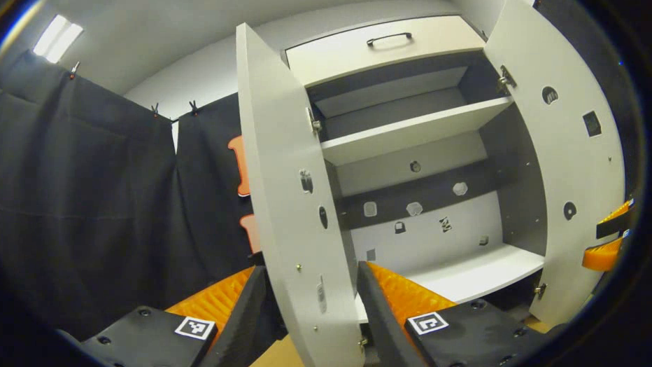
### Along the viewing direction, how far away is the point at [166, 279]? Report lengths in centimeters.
The camera is 69.1 cm from the point at [166, 279].

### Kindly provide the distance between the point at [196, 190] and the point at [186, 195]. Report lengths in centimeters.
About 6.5 cm.

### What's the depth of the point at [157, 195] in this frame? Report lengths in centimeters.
Its depth is about 72.5 cm.

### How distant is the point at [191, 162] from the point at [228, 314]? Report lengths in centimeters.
approx 86.1 cm

